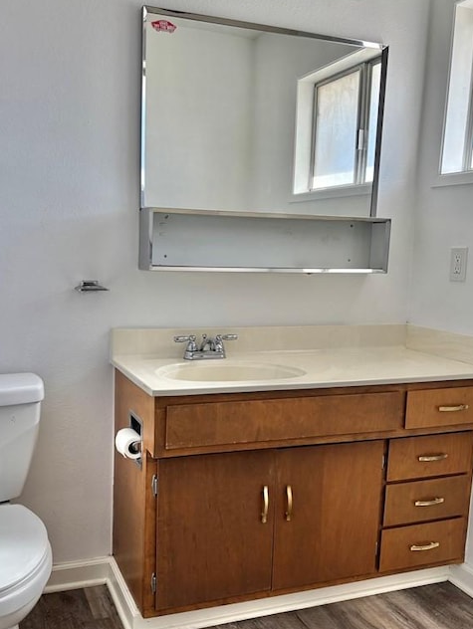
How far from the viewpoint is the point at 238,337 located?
238 cm

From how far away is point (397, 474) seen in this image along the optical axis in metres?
2.19

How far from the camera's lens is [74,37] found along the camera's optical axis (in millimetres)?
2070

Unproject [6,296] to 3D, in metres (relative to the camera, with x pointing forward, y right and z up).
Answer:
(2.05, -0.76, 0.06)

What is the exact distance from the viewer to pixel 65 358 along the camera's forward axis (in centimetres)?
216

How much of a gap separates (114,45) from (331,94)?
2.73ft

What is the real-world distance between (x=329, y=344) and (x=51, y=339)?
1.09 m

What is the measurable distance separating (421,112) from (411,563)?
1.75 m

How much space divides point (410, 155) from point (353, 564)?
1.60m

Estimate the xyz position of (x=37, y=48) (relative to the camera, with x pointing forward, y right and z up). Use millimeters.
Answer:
(2027, -633, 843)

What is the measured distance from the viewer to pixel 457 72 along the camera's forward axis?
8.15ft

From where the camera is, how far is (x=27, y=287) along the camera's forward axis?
6.83 ft

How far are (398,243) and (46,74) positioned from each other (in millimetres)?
1484

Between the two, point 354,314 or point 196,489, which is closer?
point 196,489

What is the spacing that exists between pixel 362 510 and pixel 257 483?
428 millimetres

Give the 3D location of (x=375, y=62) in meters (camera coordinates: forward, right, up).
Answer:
(2.53, 0.54, 0.97)

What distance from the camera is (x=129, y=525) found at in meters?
2.07

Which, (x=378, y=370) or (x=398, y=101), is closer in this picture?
(x=378, y=370)

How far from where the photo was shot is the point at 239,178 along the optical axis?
7.54 ft

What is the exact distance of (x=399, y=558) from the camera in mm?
2237

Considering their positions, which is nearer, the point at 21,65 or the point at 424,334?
the point at 21,65
